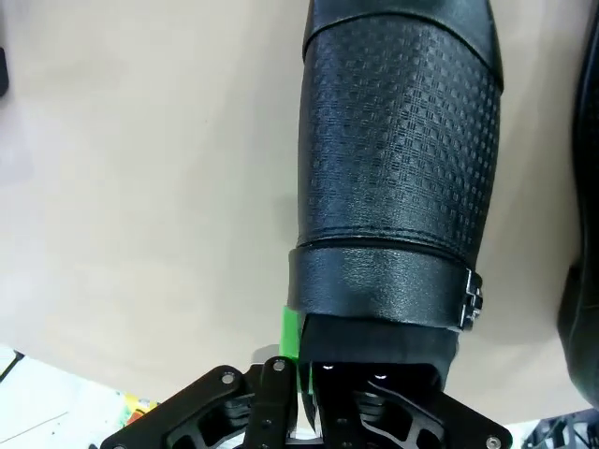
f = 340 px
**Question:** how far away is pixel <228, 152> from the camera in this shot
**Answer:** 18.1 centimeters from the camera.

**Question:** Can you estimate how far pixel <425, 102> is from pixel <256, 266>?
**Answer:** Somewhere around 15.0 centimeters.

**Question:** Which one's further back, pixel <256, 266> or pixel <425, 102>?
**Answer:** The farther one is pixel <256, 266>.

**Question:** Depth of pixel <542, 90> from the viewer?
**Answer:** Looks like 12.9 centimeters.

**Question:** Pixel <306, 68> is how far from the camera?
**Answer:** The camera is 11.3 centimeters from pixel <306, 68>.

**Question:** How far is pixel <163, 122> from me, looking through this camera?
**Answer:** Maybe 17.8 centimeters.

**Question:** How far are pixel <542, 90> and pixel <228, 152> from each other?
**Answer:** Roughly 17.0 centimeters in a straight line.

